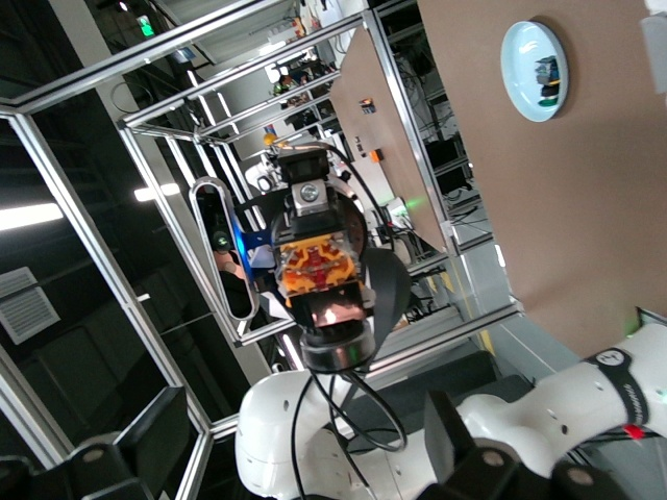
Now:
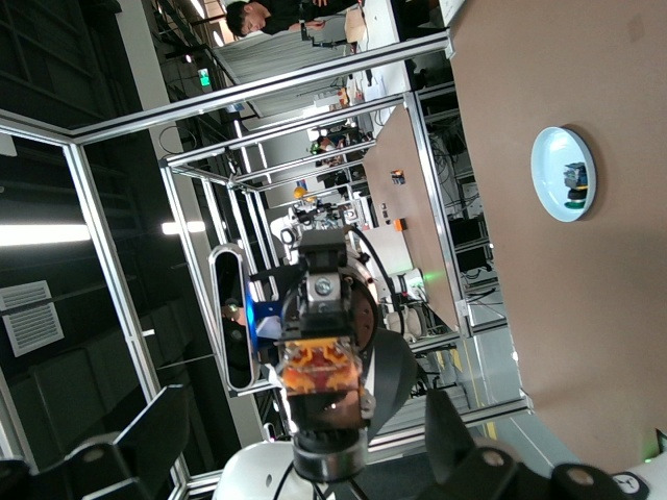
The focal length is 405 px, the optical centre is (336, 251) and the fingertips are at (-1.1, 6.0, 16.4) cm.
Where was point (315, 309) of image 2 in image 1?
[304, 215]
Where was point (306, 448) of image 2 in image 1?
[315, 344]
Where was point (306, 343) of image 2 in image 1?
[301, 243]
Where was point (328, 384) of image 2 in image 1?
[328, 281]
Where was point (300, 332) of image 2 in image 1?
[293, 235]
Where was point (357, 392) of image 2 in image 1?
[357, 285]
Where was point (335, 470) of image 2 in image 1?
[345, 359]
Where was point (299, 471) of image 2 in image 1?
[312, 366]
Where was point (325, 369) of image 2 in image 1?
[323, 267]
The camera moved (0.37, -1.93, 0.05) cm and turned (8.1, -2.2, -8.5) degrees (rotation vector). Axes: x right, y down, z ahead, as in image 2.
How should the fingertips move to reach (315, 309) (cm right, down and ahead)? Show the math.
Same point in image 1: (304, 215)
Lens distortion: small
With the camera's turn undone = (304, 215) rotated by (-8.1, 2.2, 8.5) degrees = (321, 269)
Parallax in y = 269 − 309 = -40 px
Pixels from centre = 269 − 251 = 18 px
Depth = (focal length × move down − pixels from centre × move ahead) ÷ parallax = (405 × (-1.93) − 18 × 0.05) ÷ (-40) = (-781.65 − 0.9) ÷ (-40) = -782.55 ÷ (-40) = 19.6 cm
Right of the camera = (x − centre x) × depth ÷ focal length = (315 − 336) × 19.6 ÷ 405 = -1.0 cm
Down from the camera = (y − centre y) × depth ÷ focal length = (309 − 251) × 19.6 ÷ 405 = 2.8 cm
From the fingertips = (right, down, depth) − fingertips = (-1.0, 2.8, 19.6) − (-1.1, 6.0, 16.4) = (0.1, -3.2, 3.2) cm
Is that point where the fingertips would close? no
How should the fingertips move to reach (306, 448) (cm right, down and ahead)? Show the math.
Same point in image 1: (315, 344)
Lens distortion: small
With the camera's turn undone = (315, 344) rotated by (-8.1, 2.2, 8.5) degrees = (312, 403)
Parallax in y = 403 − 448 = -45 px
Pixels from centre = 403 − 251 = 152 px
Depth = (focal length × move down − pixels from centre × move ahead) ÷ parallax = (405 × (-1.93) − 152 × 0.05) ÷ (-45) = (-781.65 − 7.6) ÷ (-45) = -789.25 ÷ (-45) = 17.5 cm
Right of the camera = (x − centre x) × depth ÷ focal length = (306 − 336) × 17.5 ÷ 405 = -1.3 cm
Down from the camera = (y − centre y) × depth ÷ focal length = (448 − 251) × 17.5 ÷ 405 = 8.5 cm
From the fingertips = (right, down, depth) − fingertips = (-1.3, 8.5, 17.5) − (-1.1, 6.0, 16.4) = (-0.2, 2.5, 1.1) cm
Is that point where the fingertips would close? no
